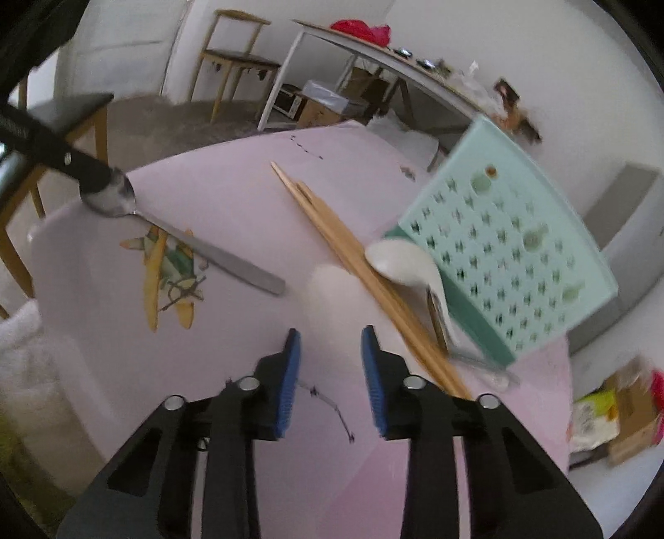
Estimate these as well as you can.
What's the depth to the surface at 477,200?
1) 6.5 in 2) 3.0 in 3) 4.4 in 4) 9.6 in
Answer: 1)
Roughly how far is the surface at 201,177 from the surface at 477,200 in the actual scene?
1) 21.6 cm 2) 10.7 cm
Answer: 1)
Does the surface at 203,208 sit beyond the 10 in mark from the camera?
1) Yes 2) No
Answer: 2)
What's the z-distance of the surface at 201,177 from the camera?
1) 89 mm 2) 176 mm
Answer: 2)
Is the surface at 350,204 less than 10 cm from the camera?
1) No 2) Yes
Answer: 1)
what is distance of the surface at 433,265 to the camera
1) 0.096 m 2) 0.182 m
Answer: 2)
